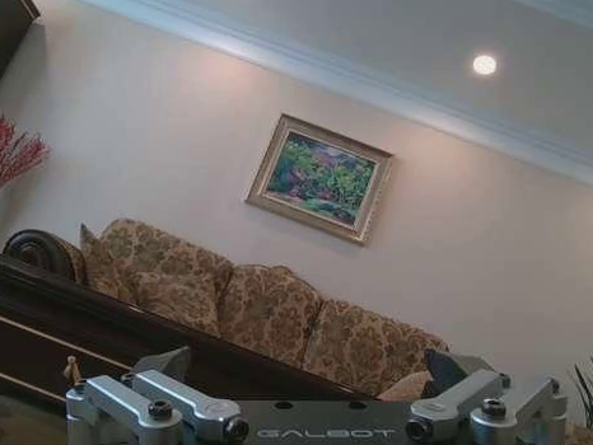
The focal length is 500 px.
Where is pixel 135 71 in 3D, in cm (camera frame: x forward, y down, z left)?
(323.3, -97.7, 104.5)

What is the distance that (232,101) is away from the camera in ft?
10.606

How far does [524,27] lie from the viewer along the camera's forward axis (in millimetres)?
2534

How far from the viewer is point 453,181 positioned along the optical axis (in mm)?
3206

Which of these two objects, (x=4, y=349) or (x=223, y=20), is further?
(x=223, y=20)

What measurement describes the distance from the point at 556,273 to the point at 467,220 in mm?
635

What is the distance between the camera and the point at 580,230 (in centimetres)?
317.8

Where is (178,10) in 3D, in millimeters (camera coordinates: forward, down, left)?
(3333, -1408, 783)

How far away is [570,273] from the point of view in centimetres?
309.5

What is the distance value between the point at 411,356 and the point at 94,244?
1654 mm

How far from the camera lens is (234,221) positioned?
3.013 metres

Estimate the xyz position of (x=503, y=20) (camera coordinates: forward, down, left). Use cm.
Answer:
(254.8, -101.2, -103.8)

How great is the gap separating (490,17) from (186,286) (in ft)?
6.692

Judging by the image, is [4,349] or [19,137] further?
[19,137]

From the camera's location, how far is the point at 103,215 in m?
2.956

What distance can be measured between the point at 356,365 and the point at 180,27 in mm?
2446

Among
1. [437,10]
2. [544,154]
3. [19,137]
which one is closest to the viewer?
[437,10]

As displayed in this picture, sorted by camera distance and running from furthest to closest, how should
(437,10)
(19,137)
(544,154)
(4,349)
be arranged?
(544,154) → (19,137) → (437,10) → (4,349)

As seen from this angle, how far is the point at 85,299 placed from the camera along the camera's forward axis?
854mm

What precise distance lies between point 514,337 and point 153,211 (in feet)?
7.526

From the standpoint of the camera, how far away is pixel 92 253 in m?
2.166

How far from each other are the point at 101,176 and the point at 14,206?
53.7cm

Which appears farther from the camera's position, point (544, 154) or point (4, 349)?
point (544, 154)
